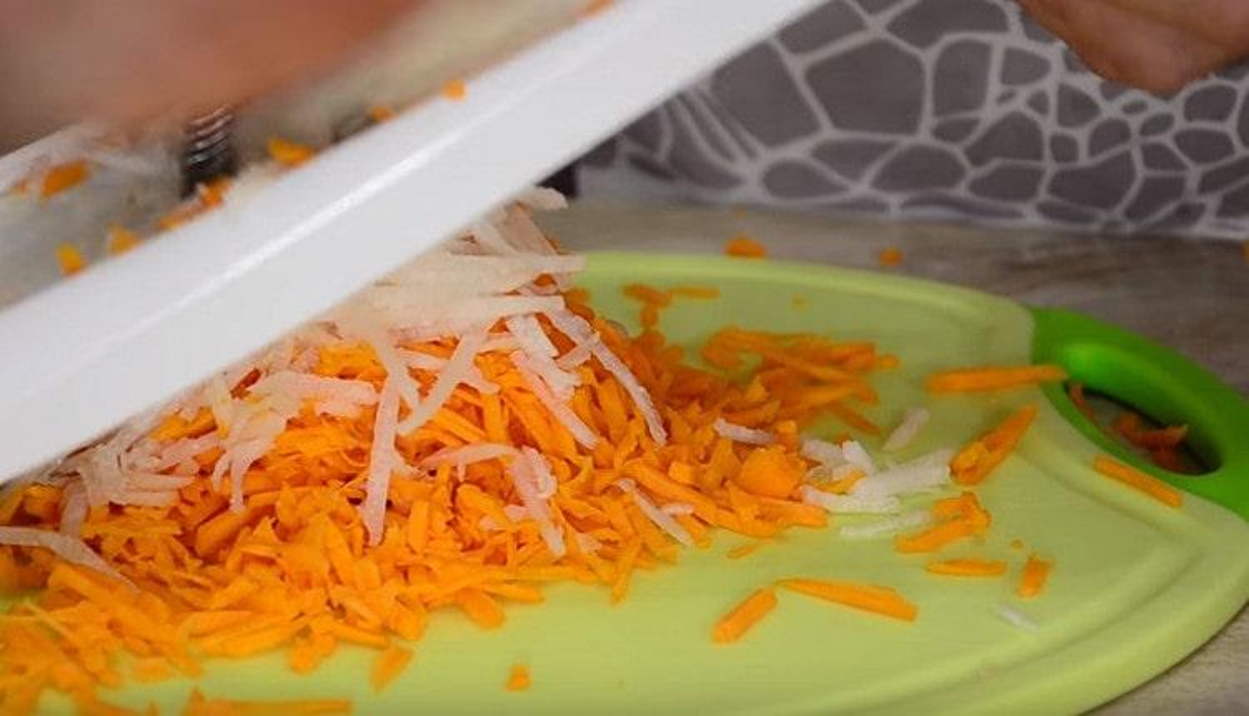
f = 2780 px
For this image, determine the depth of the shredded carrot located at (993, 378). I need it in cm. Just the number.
64.1
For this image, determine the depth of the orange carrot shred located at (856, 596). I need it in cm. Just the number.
55.9
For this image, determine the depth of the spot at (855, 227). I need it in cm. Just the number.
76.4
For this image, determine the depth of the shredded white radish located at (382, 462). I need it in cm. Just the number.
57.0
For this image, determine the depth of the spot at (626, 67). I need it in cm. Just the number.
48.9
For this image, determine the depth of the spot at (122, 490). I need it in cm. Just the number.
57.4
